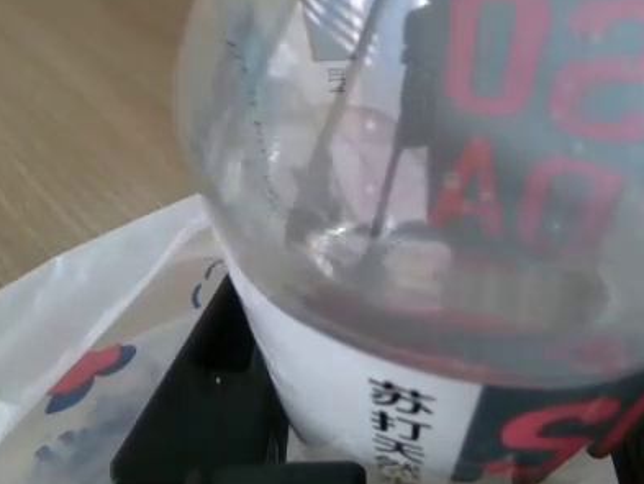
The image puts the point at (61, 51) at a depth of 374 millimetres.
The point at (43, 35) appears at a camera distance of 389 millimetres.
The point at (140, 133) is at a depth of 317 millimetres.
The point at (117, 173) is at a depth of 298 millimetres.
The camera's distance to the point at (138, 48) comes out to 374 millimetres.
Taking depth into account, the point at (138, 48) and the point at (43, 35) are 71 millimetres apart.
